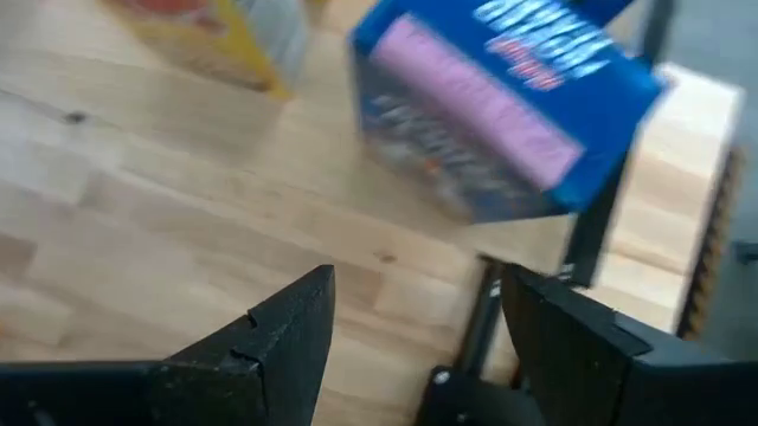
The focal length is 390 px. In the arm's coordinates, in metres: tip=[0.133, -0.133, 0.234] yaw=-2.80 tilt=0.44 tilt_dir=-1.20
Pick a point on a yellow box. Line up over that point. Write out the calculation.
Yellow box: at (238, 39)
Spot straight below the gripper: (401, 255)
Error right in the picture ≈ -0.071 m
Error up in the picture ≈ 0.091 m
Picture right, in the arm's axes = (cos(yaw), sin(yaw)) = (cos(-2.80), sin(-2.80)) = (-0.942, -0.335)
Picture up, in the arm's axes = (-sin(yaw), cos(yaw)) = (0.335, -0.942)
Move = error right × picture right + error up × picture up = -0.071 × (-0.942, -0.335) + 0.091 × (0.335, -0.942) = (0.097, -0.062) m
New position = tip + move = (0.133, -0.133) + (0.097, -0.062) = (0.230, -0.195) m
Length of the move = √(0.097² + (-0.062)²) = 0.115 m
Lined up already (within 0.02 m)? 0.115 ≥ 0.02, so no
